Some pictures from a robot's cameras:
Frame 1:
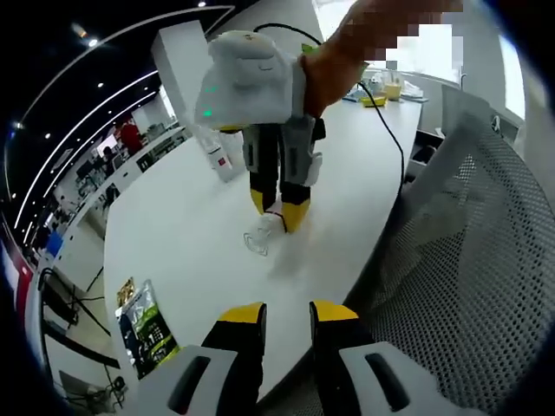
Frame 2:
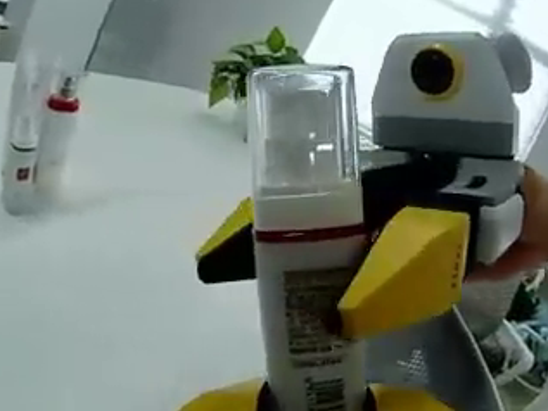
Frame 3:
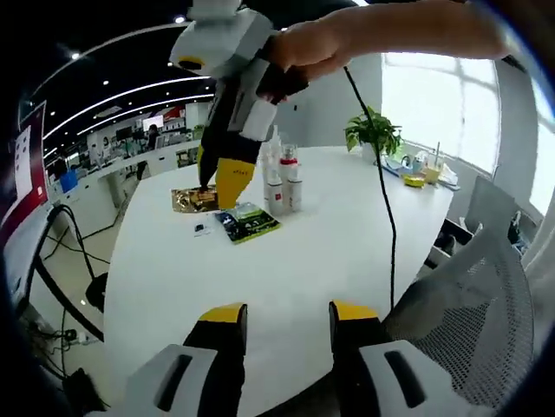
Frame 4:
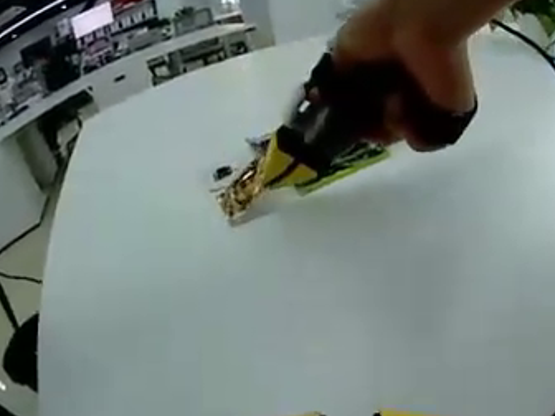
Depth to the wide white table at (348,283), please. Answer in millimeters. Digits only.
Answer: 236
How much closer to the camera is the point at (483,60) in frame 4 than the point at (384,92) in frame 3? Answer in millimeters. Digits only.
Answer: 1149
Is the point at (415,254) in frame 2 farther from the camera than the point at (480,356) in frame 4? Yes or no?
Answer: no
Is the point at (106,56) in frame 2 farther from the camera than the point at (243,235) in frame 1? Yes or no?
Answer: yes
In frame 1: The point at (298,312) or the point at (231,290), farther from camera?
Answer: point at (231,290)
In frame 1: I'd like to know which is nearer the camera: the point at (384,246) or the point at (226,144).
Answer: point at (384,246)
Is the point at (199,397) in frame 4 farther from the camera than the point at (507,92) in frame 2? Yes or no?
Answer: yes
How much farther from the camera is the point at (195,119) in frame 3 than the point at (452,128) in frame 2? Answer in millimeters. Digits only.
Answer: 4674
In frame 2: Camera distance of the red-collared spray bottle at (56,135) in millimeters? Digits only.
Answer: 381
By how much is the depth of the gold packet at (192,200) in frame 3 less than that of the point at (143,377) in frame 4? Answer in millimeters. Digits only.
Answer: 32
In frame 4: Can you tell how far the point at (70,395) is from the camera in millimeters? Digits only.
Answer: 204
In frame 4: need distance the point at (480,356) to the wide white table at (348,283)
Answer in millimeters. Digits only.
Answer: 104
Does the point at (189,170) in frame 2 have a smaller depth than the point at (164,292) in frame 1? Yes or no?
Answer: no
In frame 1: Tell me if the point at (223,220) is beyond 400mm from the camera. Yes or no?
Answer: no
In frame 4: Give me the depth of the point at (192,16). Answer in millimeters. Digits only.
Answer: 3617
